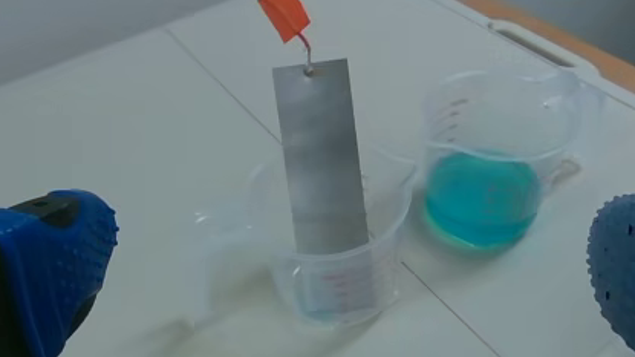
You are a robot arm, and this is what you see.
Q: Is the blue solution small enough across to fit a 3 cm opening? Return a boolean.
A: False
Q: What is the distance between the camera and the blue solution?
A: 38 cm.
